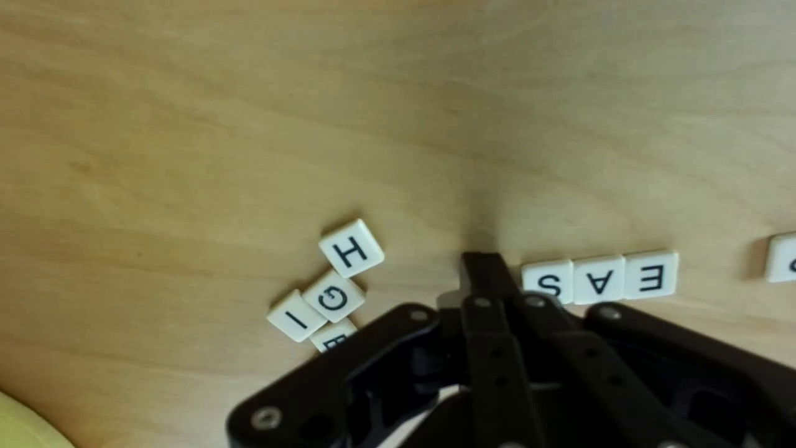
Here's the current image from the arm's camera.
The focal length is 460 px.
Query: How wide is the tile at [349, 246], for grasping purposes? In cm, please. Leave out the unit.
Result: 1.9
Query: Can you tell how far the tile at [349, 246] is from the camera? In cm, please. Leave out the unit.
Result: 16.7
